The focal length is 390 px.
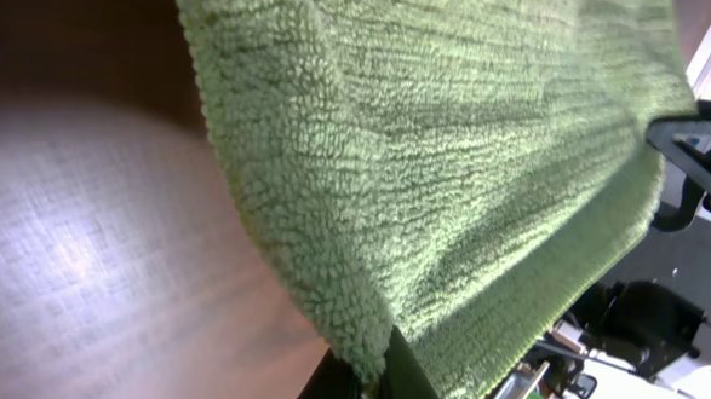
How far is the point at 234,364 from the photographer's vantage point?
173 millimetres

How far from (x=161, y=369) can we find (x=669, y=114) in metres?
0.31

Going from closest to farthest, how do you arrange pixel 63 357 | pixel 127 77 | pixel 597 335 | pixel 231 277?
pixel 127 77 < pixel 63 357 < pixel 231 277 < pixel 597 335

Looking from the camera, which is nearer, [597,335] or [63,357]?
[63,357]

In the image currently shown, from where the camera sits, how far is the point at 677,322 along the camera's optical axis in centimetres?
37.6

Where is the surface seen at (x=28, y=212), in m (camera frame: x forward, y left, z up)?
(0.093, 0.077, -0.003)

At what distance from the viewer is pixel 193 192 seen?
0.397ft

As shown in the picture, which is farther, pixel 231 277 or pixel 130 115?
pixel 231 277

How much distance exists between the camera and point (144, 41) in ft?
0.31

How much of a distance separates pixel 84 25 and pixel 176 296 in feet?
0.28

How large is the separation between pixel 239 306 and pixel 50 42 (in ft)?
0.36

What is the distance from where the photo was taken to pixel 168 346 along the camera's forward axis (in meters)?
0.14

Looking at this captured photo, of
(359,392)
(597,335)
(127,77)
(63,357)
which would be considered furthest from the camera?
(597,335)

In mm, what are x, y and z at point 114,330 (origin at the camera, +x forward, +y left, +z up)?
(123, 76, -41)

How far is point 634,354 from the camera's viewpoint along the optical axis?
0.38 meters

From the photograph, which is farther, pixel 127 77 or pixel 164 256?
pixel 164 256

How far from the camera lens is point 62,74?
0.09 m

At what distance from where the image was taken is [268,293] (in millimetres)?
167

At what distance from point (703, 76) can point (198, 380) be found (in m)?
1.25

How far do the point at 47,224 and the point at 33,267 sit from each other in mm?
13

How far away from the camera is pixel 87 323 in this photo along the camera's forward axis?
0.380 feet

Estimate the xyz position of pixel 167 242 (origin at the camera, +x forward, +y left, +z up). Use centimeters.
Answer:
(12.3, 5.8, -1.3)

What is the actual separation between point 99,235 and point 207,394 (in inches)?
3.88
